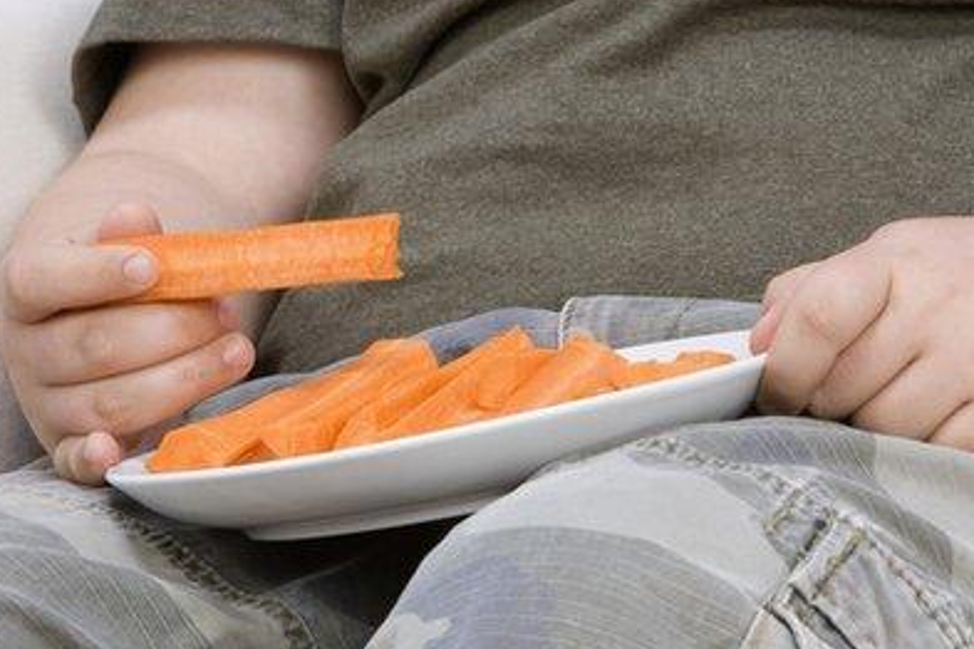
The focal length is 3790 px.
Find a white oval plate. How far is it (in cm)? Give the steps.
Location: (444, 457)
Edge pixels: (122, 491), (757, 382)
Size in pixels = √((757 - 122)² + (491 - 382)²) = 644 px
True size ≈ 22.9 cm
Distance from the camera = focal length · true size / size in pixels = 3790 · 22.9 / 644 = 134.8 cm
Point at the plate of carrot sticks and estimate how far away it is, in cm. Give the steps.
Location: (402, 402)
Edge pixels: (115, 466), (754, 392)
Size in pixels = √((754 - 115)² + (466 - 392)²) = 643 px
True size ≈ 23.4 cm
Distance from the camera = focal length · true size / size in pixels = 3790 · 23.4 / 643 = 137.9 cm
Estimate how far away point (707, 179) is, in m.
1.596
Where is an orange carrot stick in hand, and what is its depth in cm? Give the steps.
Location: (268, 256)
Edge pixels: (110, 246), (395, 246)
Size in pixels = 395 - 110 = 285 px
True size ≈ 11.3 cm
Distance from the camera = focal length · true size / size in pixels = 3790 · 11.3 / 285 = 150.3 cm
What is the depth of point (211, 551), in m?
1.458
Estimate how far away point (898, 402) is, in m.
1.391
